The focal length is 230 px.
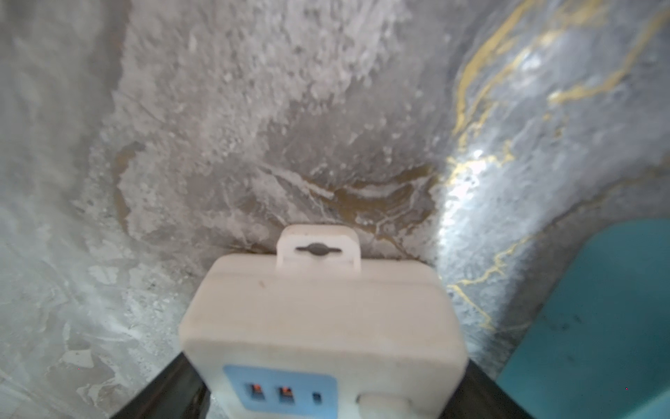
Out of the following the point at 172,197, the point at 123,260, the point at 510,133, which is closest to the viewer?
the point at 510,133

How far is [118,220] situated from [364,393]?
100mm

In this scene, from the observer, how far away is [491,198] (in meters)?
0.065

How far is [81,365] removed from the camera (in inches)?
6.47

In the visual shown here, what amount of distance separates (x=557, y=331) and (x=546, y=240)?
0.033 metres

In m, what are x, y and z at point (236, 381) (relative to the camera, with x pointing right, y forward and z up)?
(-0.028, 0.075, -0.053)

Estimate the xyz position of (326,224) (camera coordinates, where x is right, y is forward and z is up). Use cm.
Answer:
(0.1, 7.6, -0.5)

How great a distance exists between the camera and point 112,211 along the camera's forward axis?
8.3cm

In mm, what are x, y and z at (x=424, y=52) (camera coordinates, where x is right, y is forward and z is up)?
(22, 49, 30)

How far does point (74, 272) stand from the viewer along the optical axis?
10.5cm

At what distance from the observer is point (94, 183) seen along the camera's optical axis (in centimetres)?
7.7

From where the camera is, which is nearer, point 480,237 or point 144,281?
point 480,237

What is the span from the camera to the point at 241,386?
77 mm

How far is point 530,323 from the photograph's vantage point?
90 millimetres

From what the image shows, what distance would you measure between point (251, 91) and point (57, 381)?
0.287 metres

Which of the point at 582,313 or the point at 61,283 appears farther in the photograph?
the point at 61,283

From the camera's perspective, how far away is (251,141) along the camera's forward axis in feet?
0.209

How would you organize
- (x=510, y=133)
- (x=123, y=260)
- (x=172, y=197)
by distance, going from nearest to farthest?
(x=510, y=133) → (x=172, y=197) → (x=123, y=260)

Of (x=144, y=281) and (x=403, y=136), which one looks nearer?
(x=403, y=136)

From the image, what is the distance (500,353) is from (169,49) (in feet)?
0.509

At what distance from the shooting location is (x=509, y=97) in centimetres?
5.2

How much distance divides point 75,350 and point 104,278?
3.77 inches
